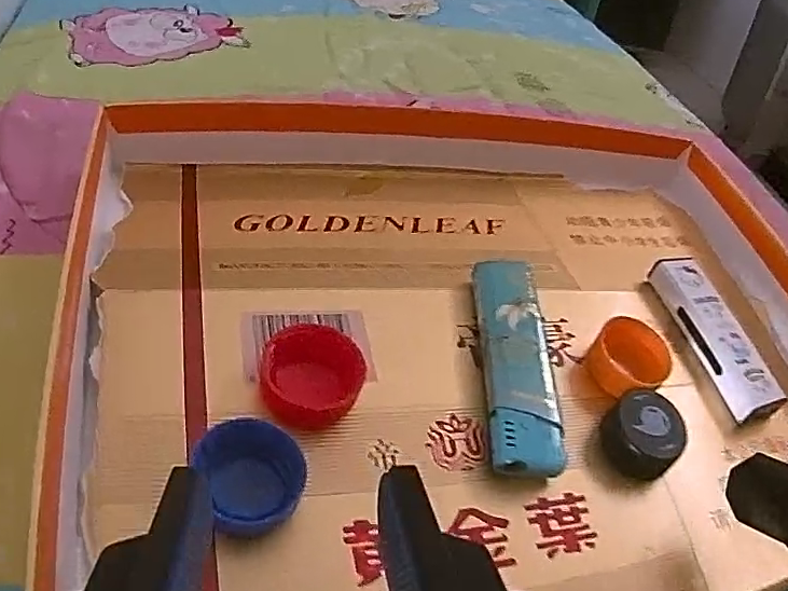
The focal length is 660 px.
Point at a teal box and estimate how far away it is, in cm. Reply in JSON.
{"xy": [511, 380], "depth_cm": 19.7}
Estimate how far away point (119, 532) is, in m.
0.16
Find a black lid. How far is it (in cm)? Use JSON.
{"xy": [643, 433], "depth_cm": 18.9}
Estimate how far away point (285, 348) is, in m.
0.20
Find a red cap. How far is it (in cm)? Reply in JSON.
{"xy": [313, 374], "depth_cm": 19.8}
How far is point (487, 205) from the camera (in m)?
0.28
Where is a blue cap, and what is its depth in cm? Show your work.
Pixel: (248, 477)
Opposite edges: (236, 418), (272, 532)
Apparent span = sqrt((272 - 236)^2 + (532 - 418)^2) = 120 px
True span ≈ 3.2 cm
Distance = focal length * true span / apparent span = 660 * 3.2 / 120 = 17.6 cm
